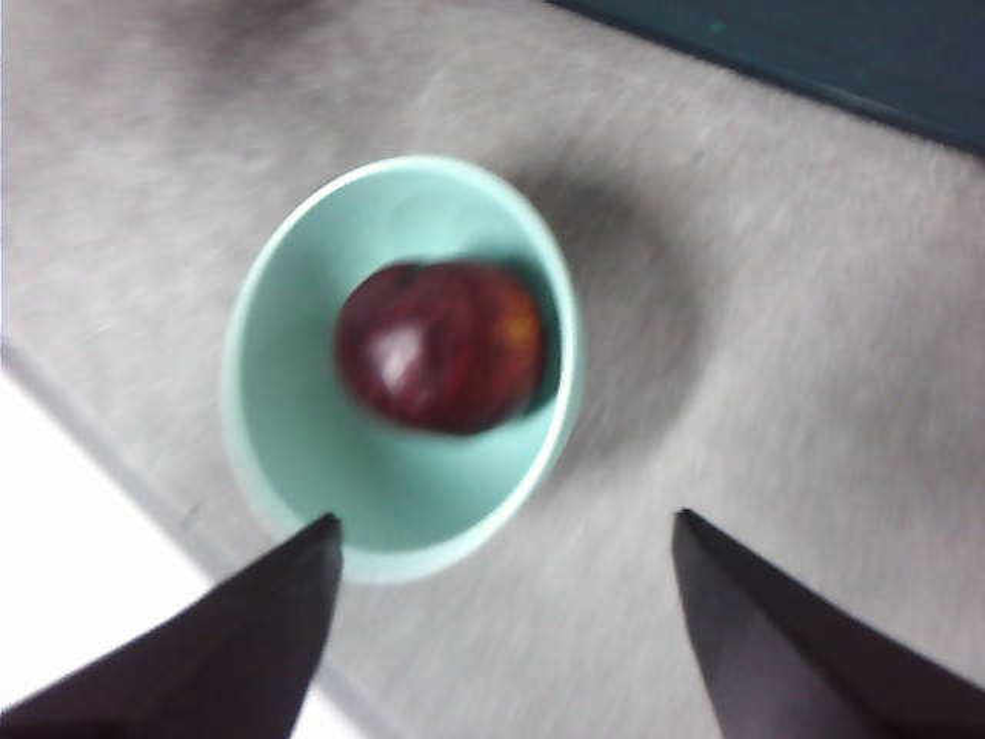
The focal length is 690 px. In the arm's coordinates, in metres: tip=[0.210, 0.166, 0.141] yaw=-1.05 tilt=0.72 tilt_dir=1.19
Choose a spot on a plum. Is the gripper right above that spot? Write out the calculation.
Plum: pixel (439, 342)
Going straight down, the gripper lands at: (670, 517)
Gap right in the image ≈ -0.047 m
Gap up in the image ≈ 0.048 m
Image right, in the arm's axes = (cos(yaw), sin(yaw)) = (cos(-1.05), sin(-1.05)) = (0.498, -0.867)
Image up, in the arm's axes = (-sin(yaw), cos(yaw)) = (0.867, 0.498)
Move = gap right × image right + gap up × image up = -0.047 × (0.498, -0.867) + 0.048 × (0.867, 0.498) = (0.018, 0.065) m
New position = tip + move = (0.210, 0.166) + (0.018, 0.065) = (0.228, 0.231) m
Length of the move = √(0.018² + 0.065²) = 0.067 m
Lined up (within 0.02 m)? 0.067 ≥ 0.02, so no
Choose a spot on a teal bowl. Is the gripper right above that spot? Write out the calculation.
Teal bowl: pixel (419, 496)
Going straight down, the gripper lands at: (670, 517)
Gap right in the image ≈ -0.074 m
Gap up in the image ≈ 0.006 m
Image right, in the arm's axes = (cos(yaw), sin(yaw)) = (cos(-1.05), sin(-1.05)) = (0.498, -0.867)
Image up, in the arm's axes = (-sin(yaw), cos(yaw)) = (0.867, 0.498)
Move = gap right × image right + gap up × image up = -0.074 × (0.498, -0.867) + 0.006 × (0.867, 0.498) = (-0.032, 0.067) m
New position = tip + move = (0.210, 0.166) + (-0.032, 0.067) = (0.178, 0.233) m
Length of the move = √((-0.032)² + 0.067²) = 0.074 m
Lined up (within 0.02 m)? 0.074 ≥ 0.02, so no
